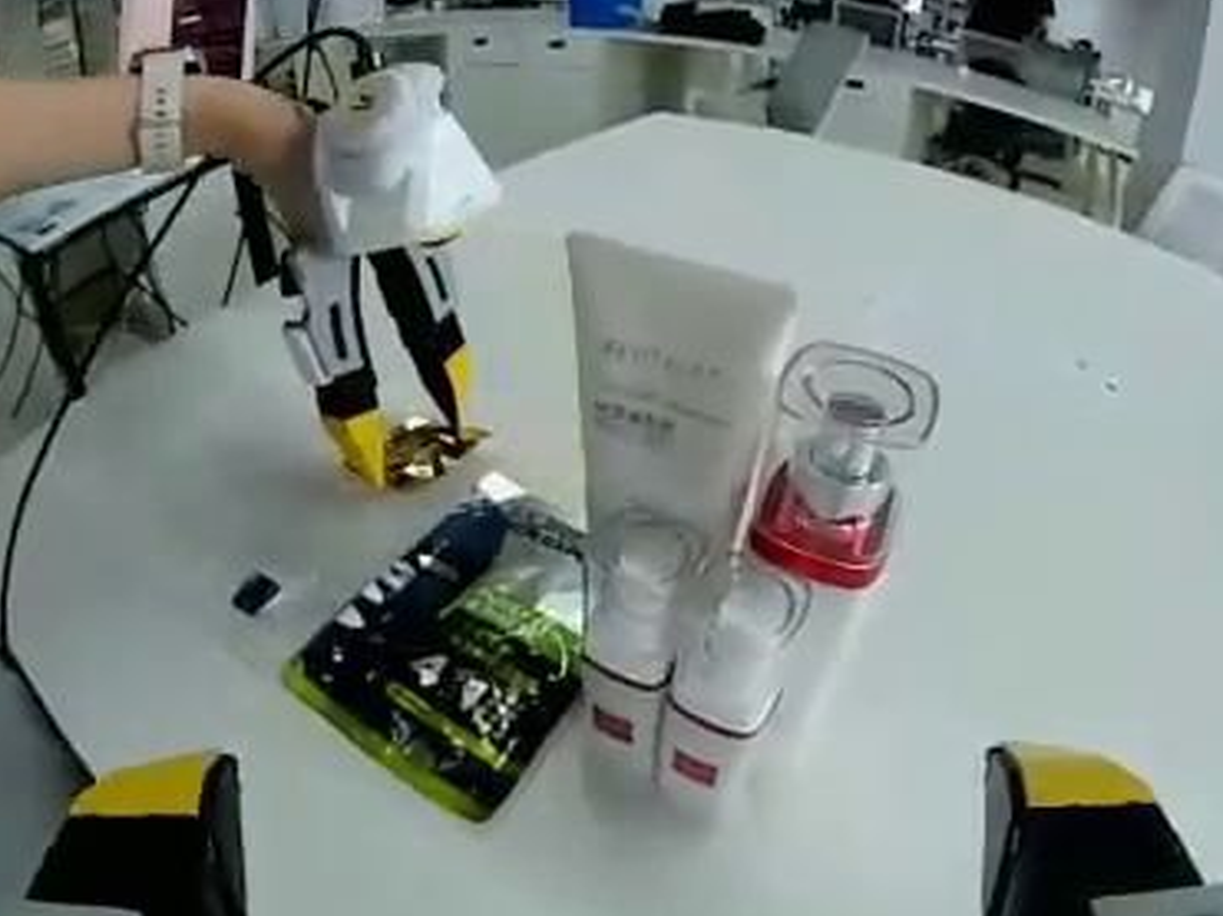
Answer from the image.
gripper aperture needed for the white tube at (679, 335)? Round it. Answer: Close to 5 cm.
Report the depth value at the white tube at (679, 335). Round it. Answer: Its depth is about 17 cm.
